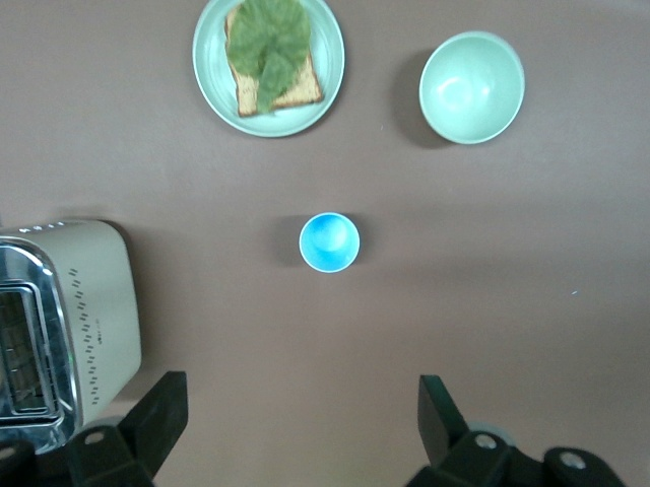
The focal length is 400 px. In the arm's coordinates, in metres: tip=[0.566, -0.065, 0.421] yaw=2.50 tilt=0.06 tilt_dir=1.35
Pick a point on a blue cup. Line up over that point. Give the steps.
Blue cup: at (328, 242)
Going straight down, the gripper lands at: (313, 250)
Offset right in the image ≈ 0.022 m
Offset up in the image ≈ 0.008 m
Image right, in the arm's axes = (cos(yaw), sin(yaw)) = (cos(2.50), sin(2.50)) = (-0.801, 0.598)
Image up, in the arm's axes = (-sin(yaw), cos(yaw)) = (-0.598, -0.801)
Move = offset right × image right + offset up × image up = 0.022 × (-0.801, 0.598) + 0.008 × (-0.598, -0.801) = (-0.022, 0.007) m
Goal = tip + move = (0.566, -0.065) + (-0.022, 0.007) = (0.544, -0.058) m
Distance to move = √((-0.022)² + 0.007²) = 0.023 m
Lined up to begin with (within 0.02 m)? 0.023 ≥ 0.02, so no
